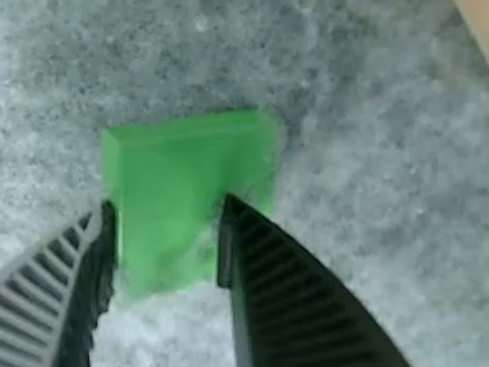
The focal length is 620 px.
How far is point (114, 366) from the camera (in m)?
0.158
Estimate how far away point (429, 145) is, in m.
0.127
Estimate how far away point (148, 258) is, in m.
0.131
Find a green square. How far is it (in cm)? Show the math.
Position in the image: (188, 199)
Endpoints: (185, 116), (209, 280)
Size in the image = sqrt((209 - 185)**2 + (280 - 116)**2) = 166 px
Physical size ~ 3.7 cm
Depth = focal length * physical size / size in the image = 620 * 3.7 / 166 = 13.8 cm
